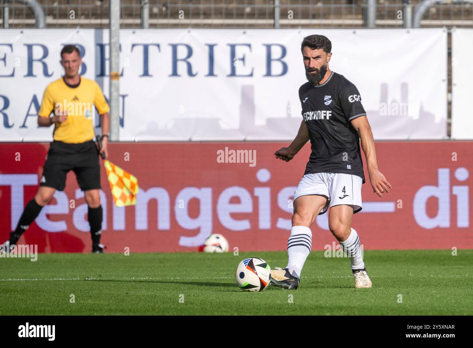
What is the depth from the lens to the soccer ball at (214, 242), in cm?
1104.7
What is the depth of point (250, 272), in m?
6.469
